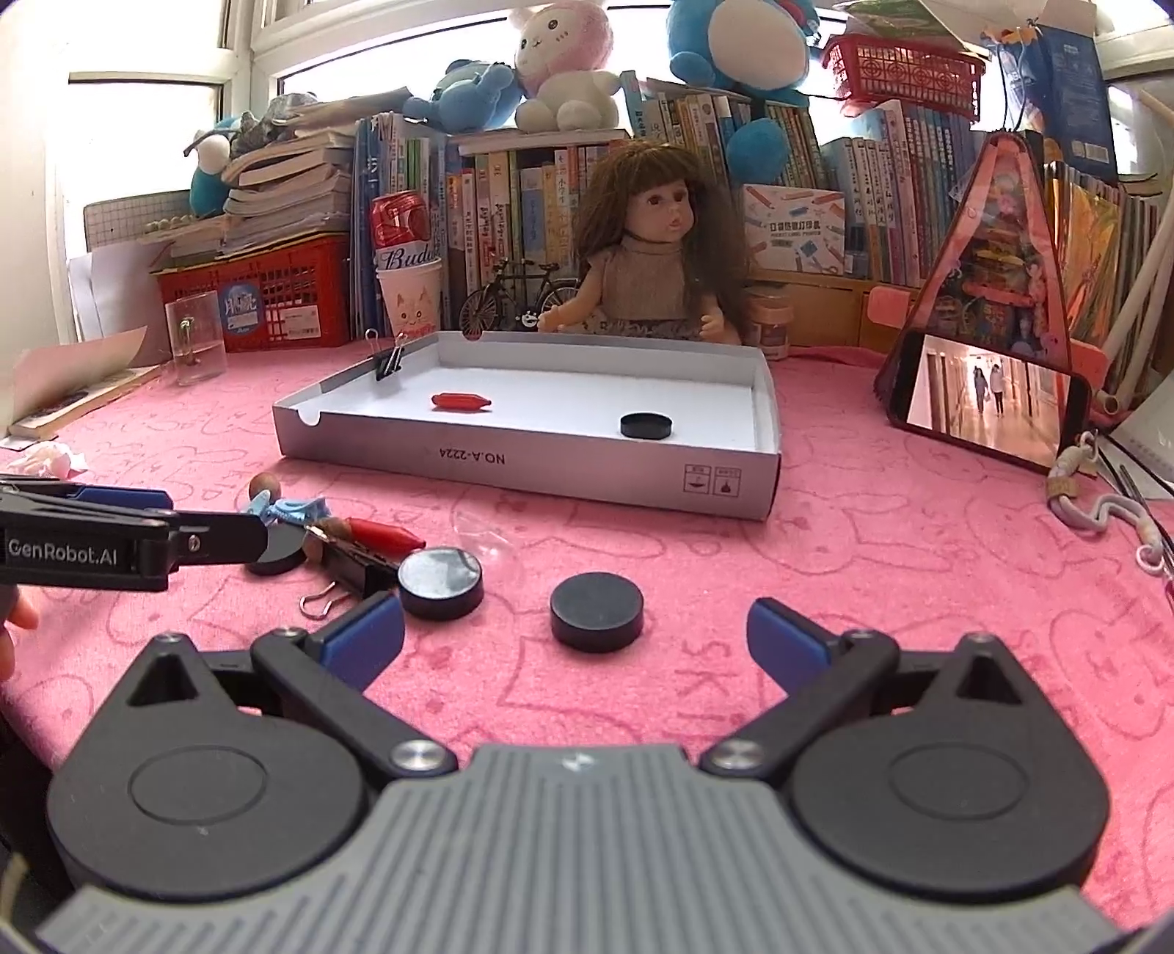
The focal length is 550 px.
Query: Ignore everything else; how wide is the black puck at column 596, row 610?
Result: 0.032 metres
Query: Which is farther from the spot the photo was taken from, the black puck at column 596, row 610 or the pink cloth at column 927, row 541?
Result: The pink cloth
Query: Pick the nearer of the white box at column 560, row 392 and the black round disc at column 662, row 425.
Result: The black round disc
